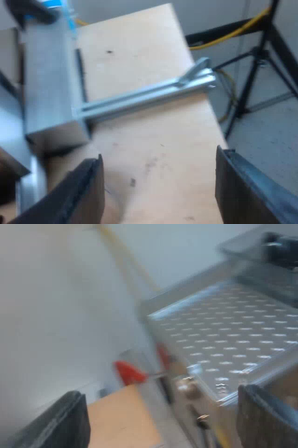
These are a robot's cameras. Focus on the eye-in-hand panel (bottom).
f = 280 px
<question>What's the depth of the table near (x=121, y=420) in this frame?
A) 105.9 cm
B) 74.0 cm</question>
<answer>B) 74.0 cm</answer>
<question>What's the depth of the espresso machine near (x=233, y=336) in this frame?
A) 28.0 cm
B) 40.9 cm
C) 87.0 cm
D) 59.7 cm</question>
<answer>B) 40.9 cm</answer>
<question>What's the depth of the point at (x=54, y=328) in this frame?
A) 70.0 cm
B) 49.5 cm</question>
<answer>A) 70.0 cm</answer>
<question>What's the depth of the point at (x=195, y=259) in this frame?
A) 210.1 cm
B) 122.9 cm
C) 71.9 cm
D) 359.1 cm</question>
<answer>C) 71.9 cm</answer>
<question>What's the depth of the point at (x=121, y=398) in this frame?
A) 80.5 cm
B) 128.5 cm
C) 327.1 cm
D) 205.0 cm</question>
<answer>A) 80.5 cm</answer>
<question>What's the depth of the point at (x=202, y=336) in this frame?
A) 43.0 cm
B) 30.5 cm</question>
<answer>A) 43.0 cm</answer>
